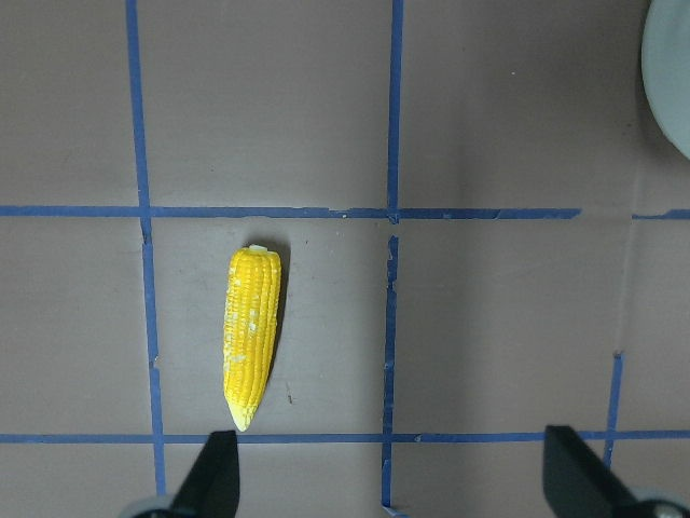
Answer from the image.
<question>Give the depth of the point at (57, 311) relative to the camera. Measure in mm. Roughly is fine.</question>
<answer>Approx. 496 millimeters.</answer>
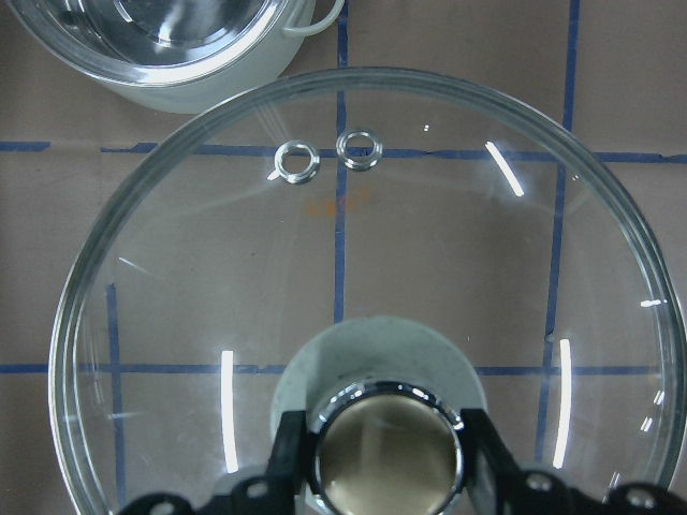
<question>Give the depth of the point at (176, 264) relative to the camera. Measure in mm. Roughly is fine.</question>
<answer>Approx. 520 millimeters.</answer>
